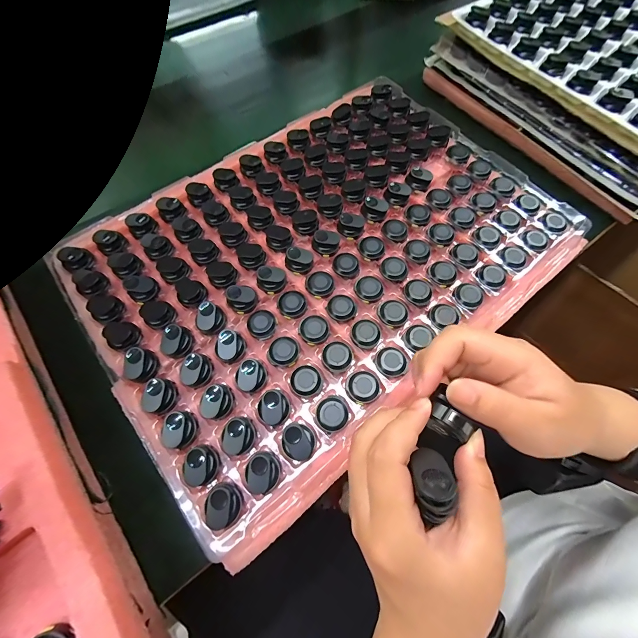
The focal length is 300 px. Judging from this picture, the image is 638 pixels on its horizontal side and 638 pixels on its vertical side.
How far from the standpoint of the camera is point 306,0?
734mm

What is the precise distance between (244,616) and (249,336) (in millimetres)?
403

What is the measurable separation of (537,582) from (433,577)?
0.668ft

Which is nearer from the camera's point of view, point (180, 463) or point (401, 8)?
point (180, 463)

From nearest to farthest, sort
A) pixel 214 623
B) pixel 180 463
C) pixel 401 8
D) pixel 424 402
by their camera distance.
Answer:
pixel 424 402 → pixel 180 463 → pixel 214 623 → pixel 401 8

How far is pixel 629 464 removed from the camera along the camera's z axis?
208 mm

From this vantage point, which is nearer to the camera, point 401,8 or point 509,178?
point 509,178

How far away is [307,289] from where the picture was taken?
12.55 inches

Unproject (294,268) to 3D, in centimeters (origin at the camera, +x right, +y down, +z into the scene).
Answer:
(-2.6, -5.5, 32.8)

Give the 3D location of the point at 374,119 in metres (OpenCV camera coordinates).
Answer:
(0.076, -0.271, 0.411)

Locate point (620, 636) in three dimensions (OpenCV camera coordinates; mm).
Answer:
(161, 170, 161)

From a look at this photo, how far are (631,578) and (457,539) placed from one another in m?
0.127

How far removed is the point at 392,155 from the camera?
0.384 meters

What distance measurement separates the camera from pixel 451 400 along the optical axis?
0.167 metres

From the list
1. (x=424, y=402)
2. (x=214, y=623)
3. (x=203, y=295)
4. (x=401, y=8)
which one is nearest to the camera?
(x=424, y=402)

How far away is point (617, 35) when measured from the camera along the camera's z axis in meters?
0.405

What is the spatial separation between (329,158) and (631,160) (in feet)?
1.147

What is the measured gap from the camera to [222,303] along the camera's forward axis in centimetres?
31.2

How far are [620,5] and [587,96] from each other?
231 mm

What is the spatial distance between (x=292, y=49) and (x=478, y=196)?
58.7 cm

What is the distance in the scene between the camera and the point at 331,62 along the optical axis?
714 mm

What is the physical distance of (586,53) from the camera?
0.385 metres

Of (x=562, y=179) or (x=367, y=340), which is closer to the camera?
(x=367, y=340)
